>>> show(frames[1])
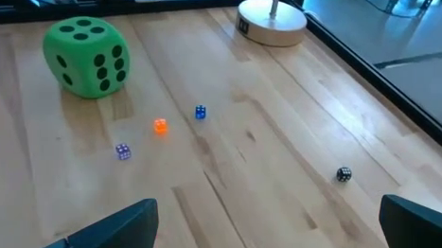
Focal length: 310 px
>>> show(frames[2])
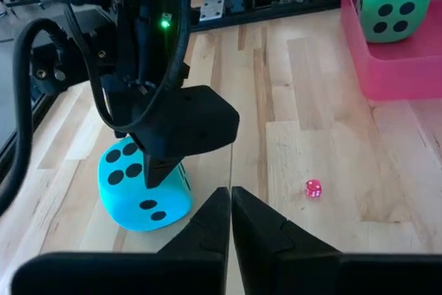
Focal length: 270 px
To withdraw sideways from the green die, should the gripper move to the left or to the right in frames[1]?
right
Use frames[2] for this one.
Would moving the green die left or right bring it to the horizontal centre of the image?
left
